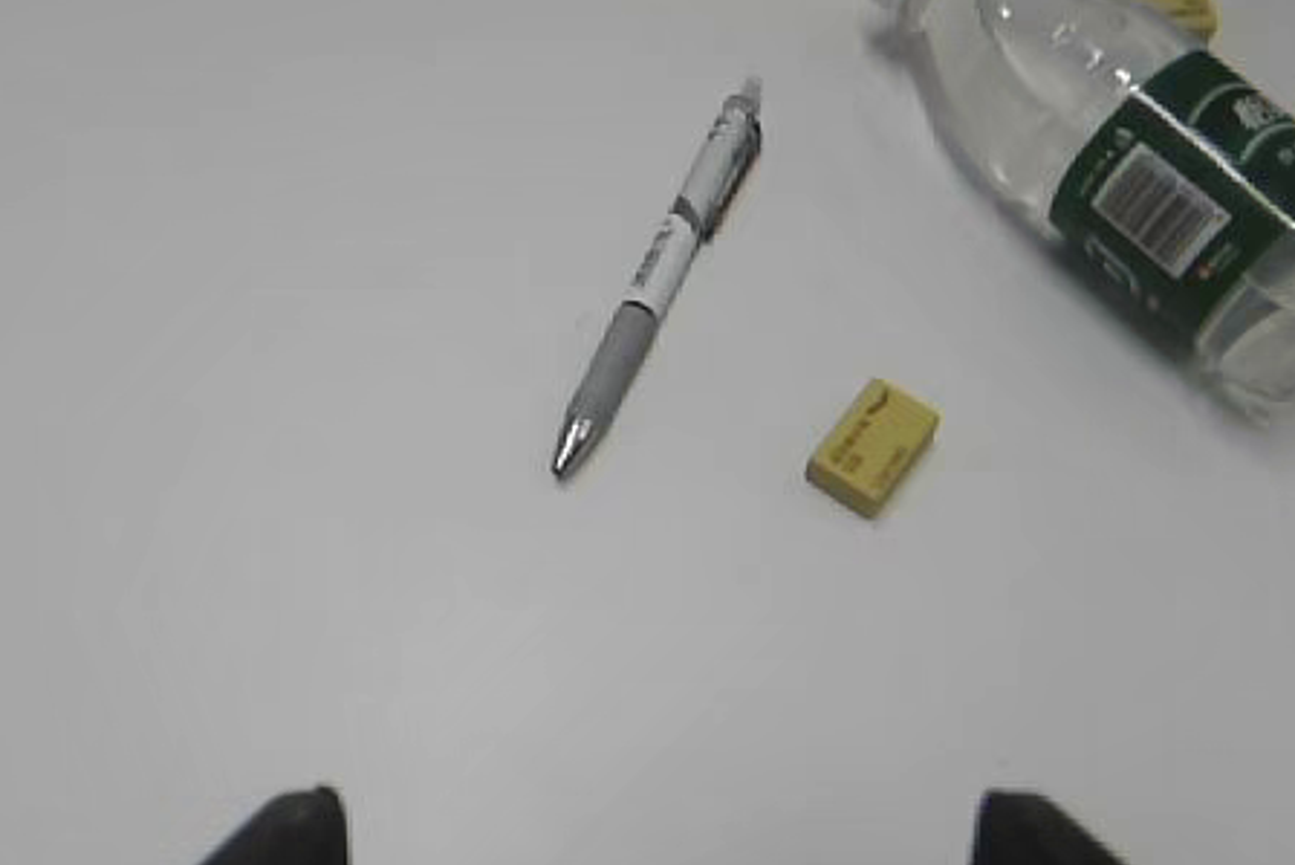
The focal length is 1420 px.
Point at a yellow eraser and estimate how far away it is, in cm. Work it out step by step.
Location: (862, 461)
Edge pixels: (835, 497), (909, 396)
Span in the image = √((909 − 835)² + (497 − 396)²) = 125 px
True span ≈ 3.4 cm
Depth = focal length × true span ÷ span in the image = 1420 × 3.4 ÷ 125 = 38.6 cm
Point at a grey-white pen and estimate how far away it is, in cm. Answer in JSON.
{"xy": [732, 143], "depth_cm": 41.6}
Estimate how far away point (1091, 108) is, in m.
0.38
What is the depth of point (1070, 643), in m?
0.36
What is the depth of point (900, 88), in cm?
44.2
